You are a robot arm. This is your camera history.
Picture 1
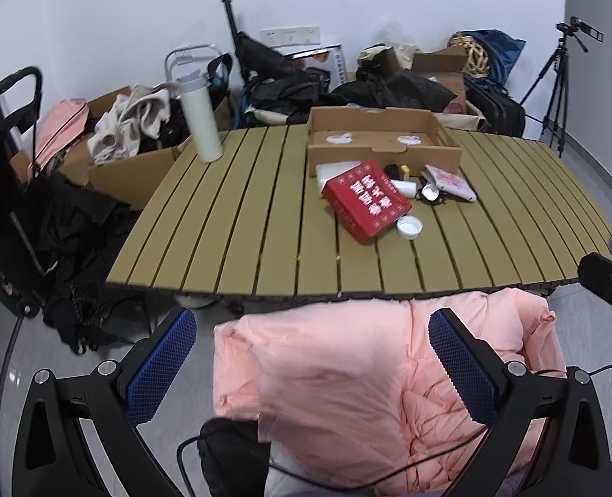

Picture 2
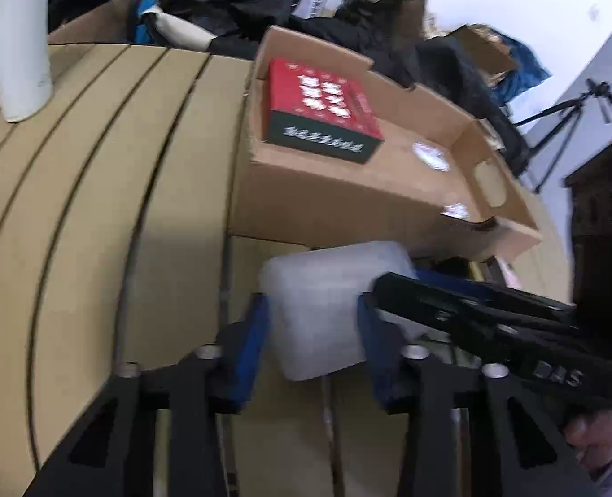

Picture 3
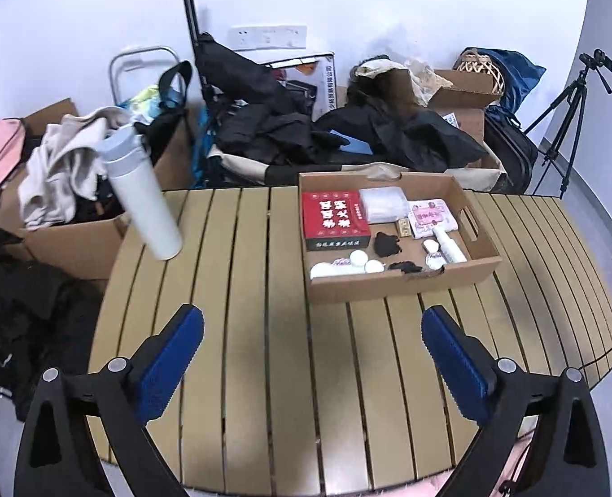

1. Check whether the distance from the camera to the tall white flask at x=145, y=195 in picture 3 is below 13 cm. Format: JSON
{"result": false}
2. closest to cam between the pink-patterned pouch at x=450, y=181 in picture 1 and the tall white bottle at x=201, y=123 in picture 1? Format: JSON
{"result": "pink-patterned pouch"}
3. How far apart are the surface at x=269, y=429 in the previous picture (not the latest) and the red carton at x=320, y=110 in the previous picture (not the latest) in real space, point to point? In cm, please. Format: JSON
{"result_cm": 23.0}
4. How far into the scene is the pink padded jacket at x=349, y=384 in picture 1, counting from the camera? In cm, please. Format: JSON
{"result_cm": 25.9}
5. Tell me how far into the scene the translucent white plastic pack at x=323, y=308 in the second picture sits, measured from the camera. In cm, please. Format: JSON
{"result_cm": 12.3}
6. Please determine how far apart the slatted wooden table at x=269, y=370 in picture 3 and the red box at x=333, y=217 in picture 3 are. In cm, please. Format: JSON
{"result_cm": 25.6}
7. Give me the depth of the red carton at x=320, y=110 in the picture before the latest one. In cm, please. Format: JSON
{"result_cm": 21.1}
